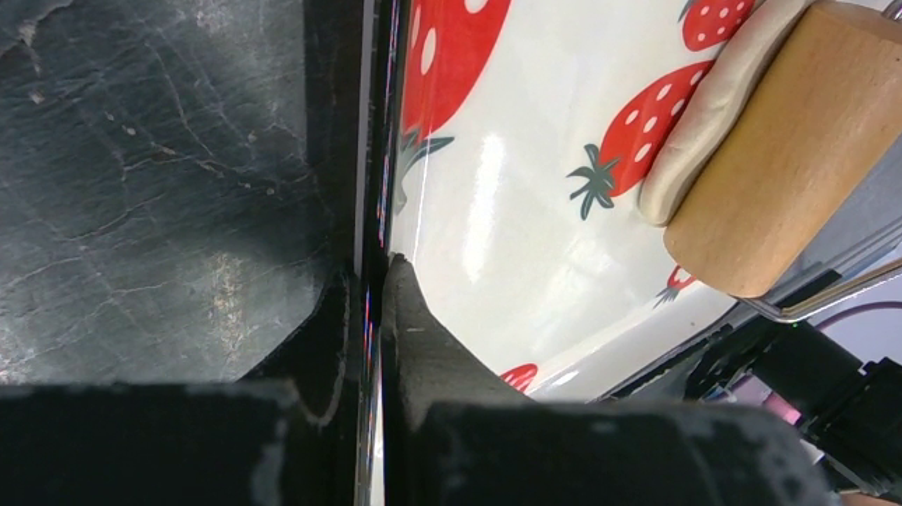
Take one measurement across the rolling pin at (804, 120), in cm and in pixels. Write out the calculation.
True size ~ 4.2 cm
Endpoints: (759, 82), (867, 172)
Size in the image = sqrt((867 - 759)**2 + (172 - 82)**2) = 141 px
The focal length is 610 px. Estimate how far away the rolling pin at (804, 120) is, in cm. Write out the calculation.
Distance = focal length * true size / size in the image = 610 * 4.2 / 141 = 18.2 cm
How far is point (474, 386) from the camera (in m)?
0.078
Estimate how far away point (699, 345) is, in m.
0.408
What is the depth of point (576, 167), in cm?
18.0
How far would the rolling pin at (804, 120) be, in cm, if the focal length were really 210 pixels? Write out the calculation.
Distance = focal length * true size / size in the image = 210 * 4.2 / 141 = 6.3 cm
